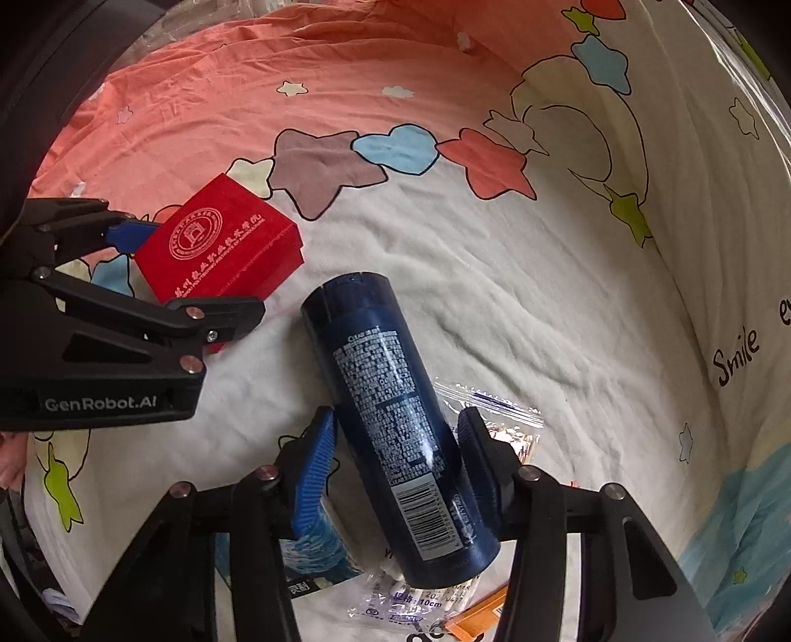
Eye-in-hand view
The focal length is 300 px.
<question>Measured side to side, is the dark blue bottle larger than 0.6 inches? Return JSON.</question>
<answer>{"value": true}</answer>
<question>Give the depth of the dark blue bottle relative to the camera. Give it in inches. Return JSON.</question>
<answer>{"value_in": 4.0}</answer>
<question>From the camera, how far is the red box in inches? Return JSON.</question>
<answer>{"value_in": 4.5}</answer>
